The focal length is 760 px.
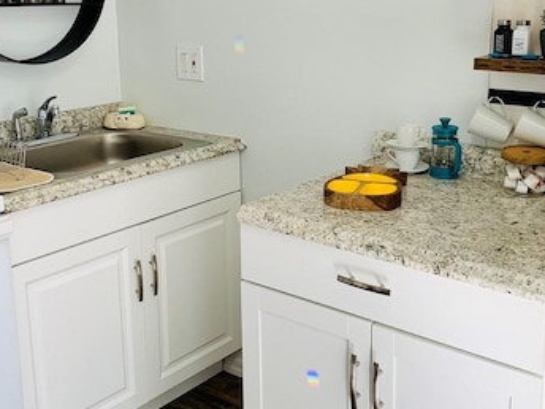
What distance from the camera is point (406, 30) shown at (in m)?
2.15

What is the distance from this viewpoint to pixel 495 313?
148cm

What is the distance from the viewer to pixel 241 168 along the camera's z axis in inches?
105

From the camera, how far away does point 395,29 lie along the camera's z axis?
7.13 ft

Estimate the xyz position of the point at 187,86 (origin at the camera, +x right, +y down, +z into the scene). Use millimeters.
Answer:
(-306, -428, 2736)

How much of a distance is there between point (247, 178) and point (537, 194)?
109 cm

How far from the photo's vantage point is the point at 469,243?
5.18ft

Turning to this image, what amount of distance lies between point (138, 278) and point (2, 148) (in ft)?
1.93

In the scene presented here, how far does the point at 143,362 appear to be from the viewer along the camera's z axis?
2.52 meters

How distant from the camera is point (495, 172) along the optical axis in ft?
6.73

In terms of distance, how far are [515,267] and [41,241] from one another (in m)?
1.30

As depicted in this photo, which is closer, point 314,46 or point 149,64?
point 314,46

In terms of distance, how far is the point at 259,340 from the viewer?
194 cm

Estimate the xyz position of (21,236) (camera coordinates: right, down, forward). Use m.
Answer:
(-0.67, 0.08, 2.08)

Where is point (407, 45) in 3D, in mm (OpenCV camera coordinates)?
(393, -462, 2159)

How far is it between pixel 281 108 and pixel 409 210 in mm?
828

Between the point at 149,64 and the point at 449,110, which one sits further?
the point at 149,64

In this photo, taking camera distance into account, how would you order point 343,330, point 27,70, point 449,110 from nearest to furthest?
1. point 343,330
2. point 449,110
3. point 27,70

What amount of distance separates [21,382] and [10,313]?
23 cm

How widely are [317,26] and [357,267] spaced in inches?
37.8

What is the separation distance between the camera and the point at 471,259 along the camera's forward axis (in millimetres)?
1492

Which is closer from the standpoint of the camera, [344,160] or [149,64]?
[344,160]

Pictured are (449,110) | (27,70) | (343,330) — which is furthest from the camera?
(27,70)
